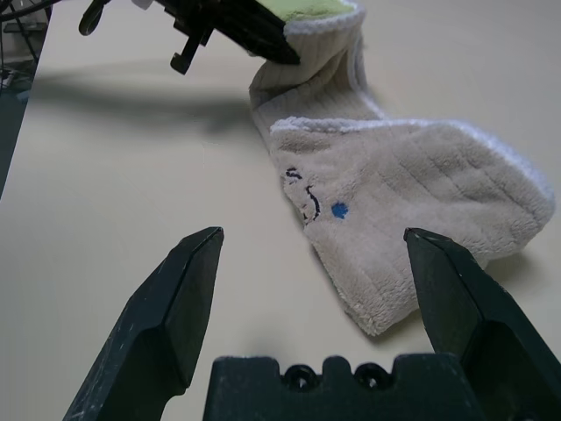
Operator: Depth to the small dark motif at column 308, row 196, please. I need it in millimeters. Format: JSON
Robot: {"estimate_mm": 211}
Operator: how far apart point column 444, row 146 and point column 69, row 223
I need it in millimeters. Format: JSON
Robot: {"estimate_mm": 236}
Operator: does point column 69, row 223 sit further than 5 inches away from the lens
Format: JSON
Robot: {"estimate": true}
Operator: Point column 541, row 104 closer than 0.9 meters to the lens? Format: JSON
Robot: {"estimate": true}
